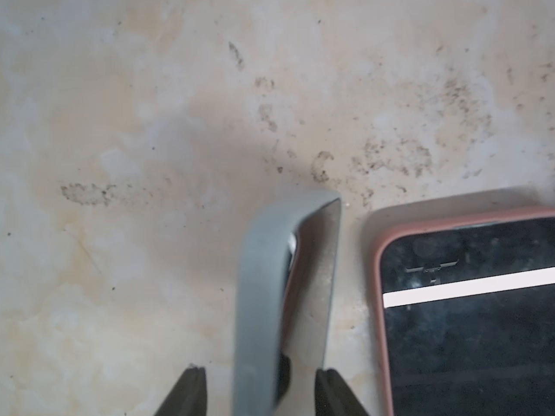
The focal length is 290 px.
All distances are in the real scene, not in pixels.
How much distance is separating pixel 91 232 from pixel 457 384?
0.573 ft

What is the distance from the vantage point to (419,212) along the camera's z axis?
0.403 feet

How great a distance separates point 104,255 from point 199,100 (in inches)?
3.33

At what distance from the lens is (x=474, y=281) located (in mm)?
120

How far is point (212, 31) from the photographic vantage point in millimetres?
116

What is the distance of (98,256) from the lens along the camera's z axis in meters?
0.136

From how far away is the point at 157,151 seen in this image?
0.125m

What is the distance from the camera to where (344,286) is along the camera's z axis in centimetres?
13.0

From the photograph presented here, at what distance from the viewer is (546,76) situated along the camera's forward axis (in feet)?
0.367

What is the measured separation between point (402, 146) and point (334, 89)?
0.034m

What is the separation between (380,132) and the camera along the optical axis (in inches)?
4.66

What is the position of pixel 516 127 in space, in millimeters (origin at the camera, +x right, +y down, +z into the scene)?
(86, -28, 115)

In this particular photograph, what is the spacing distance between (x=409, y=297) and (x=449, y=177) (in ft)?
0.155

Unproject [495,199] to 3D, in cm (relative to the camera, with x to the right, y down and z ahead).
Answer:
(8.3, -0.3, 12.1)

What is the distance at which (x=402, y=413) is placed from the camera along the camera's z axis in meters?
0.131

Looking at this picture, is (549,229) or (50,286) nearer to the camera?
(549,229)

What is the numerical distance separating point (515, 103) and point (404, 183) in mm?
45

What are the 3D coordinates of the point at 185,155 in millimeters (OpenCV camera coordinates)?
(-41, -21, 125)

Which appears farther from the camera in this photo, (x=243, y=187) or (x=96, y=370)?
(x=96, y=370)

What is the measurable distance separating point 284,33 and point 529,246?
117 millimetres

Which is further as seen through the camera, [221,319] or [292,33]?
[221,319]
